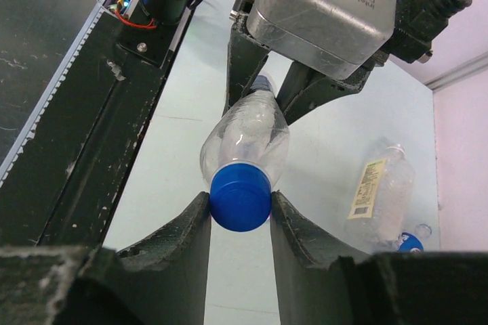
Estimate the straight-line distance from the gripper tips to the cap located at (240, 197). -> I estimate 1.7cm.
